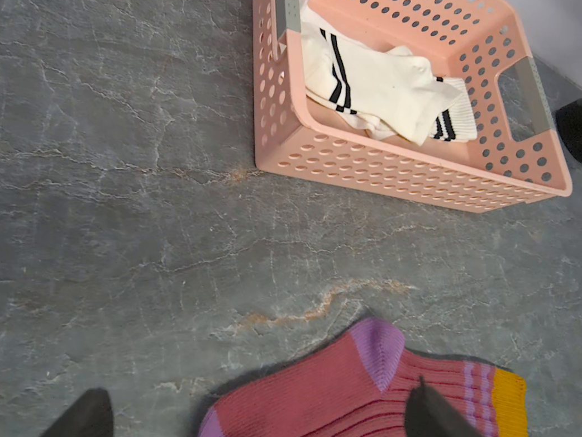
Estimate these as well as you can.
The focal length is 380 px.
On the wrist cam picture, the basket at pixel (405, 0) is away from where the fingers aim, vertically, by 8.2 centimetres up.
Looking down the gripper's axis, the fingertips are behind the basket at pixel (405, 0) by 38.2 centimetres.
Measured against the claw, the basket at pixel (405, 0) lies right.
